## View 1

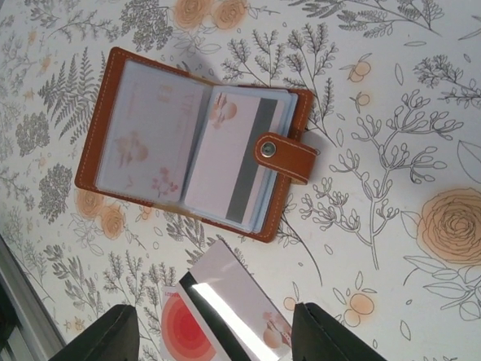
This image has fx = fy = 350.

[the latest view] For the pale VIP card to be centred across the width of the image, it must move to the right.
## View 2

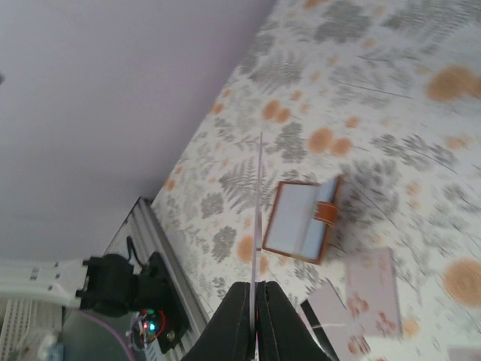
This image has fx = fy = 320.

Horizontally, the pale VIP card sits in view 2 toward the right.
